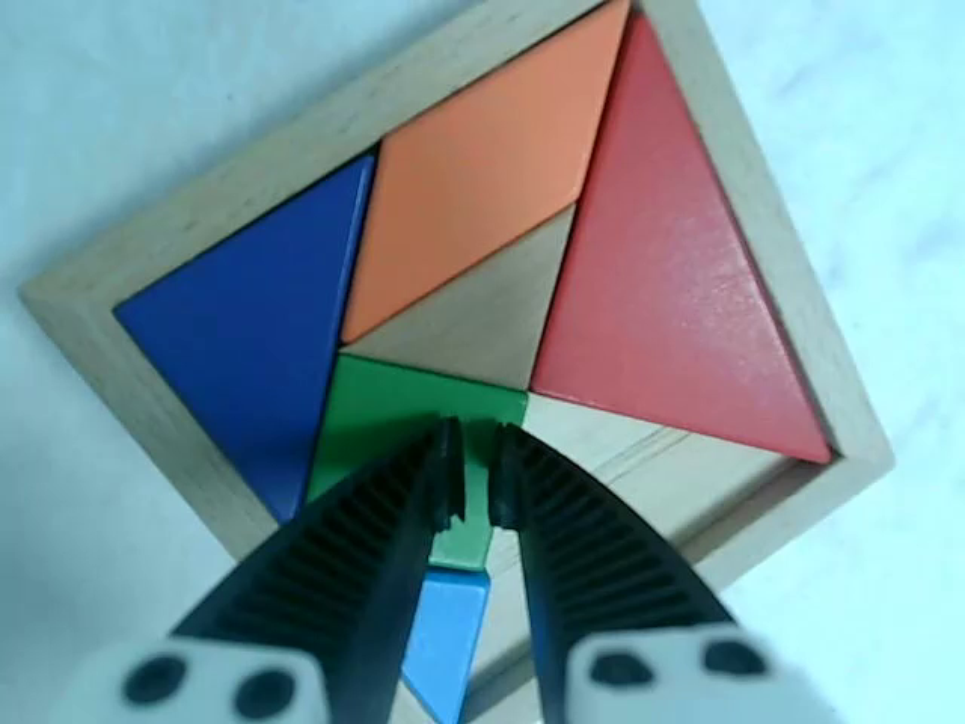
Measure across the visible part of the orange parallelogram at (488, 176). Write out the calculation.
Real size ≈ 2.6 cm
Endpoints: (442, 102), (524, 233)
Size in pixels = √((524 - 442)² + (233 - 102)²) = 155 px
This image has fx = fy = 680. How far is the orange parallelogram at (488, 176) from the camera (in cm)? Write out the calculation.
Depth = focal length · real size / size in pixels = 680 · 2.6 / 155 = 11.4 cm
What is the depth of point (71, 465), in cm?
12.0
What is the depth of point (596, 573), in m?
0.090
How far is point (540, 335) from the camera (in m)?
0.124
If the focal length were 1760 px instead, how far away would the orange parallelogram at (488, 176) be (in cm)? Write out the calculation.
Depth = focal length · real size / size in pixels = 1760 · 2.6 / 155 = 29.5 cm
